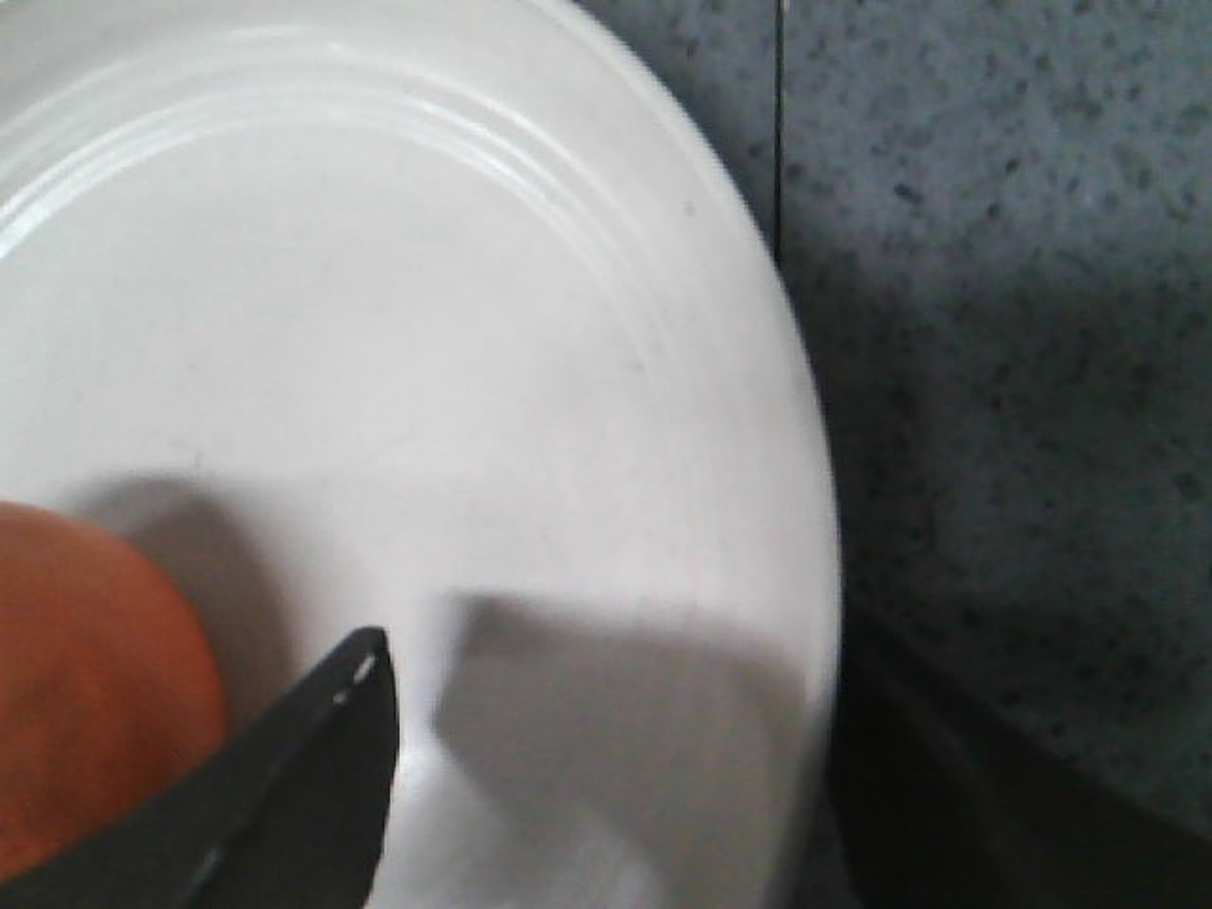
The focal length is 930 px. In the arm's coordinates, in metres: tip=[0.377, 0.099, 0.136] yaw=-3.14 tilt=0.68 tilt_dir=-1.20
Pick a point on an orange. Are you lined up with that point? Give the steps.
Orange: at (110, 692)
Going straight down, the gripper lands at: (645, 688)
Gap right in the picture ≈ -0.057 m
Gap up in the picture ≈ 0.001 m
Picture right, in the arm's axes = (cos(yaw), sin(yaw)) = (cos(-3.14), sin(-3.14)) = (-1.000, -0.002)
Picture up, in the arm's axes = (-sin(yaw), cos(yaw)) = (0.002, -1.000)
Move = gap right × picture right + gap up × picture up = -0.057 × (-1.000, -0.002) + 0.001 × (0.002, -1.000) = (0.057, -0.001) m
Goal = tip + move = (0.377, 0.099) + (0.057, -0.001) = (0.434, 0.098) m
Length of the move = √(0.057² + (-0.001)²) = 0.057 m
Lined up (within 0.02 m)? 0.057 ≥ 0.02, so no
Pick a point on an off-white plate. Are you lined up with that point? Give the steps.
Off-white plate: at (398, 326)
Going straight down, the gripper lands at: (645, 688)
Gap right in the picture ≈ -0.038 m
Gap up in the picture ≈ 0.057 m
Picture right, in the arm's axes = (cos(yaw), sin(yaw)) = (cos(-3.14), sin(-3.14)) = (-1.000, -0.002)
Picture up, in the arm's axes = (-sin(yaw), cos(yaw)) = (0.002, -1.000)
Move = gap right × picture right + gap up × picture up = -0.038 × (-1.000, -0.002) + 0.057 × (0.002, -1.000) = (0.038, -0.057) m
Goal = tip + move = (0.377, 0.099) + (0.038, -0.057) = (0.415, 0.042) m
Length of the move = √(0.038² + (-0.057)²) = 0.069 m
Lined up (within 0.02 m)? 0.069 ≥ 0.02, so no
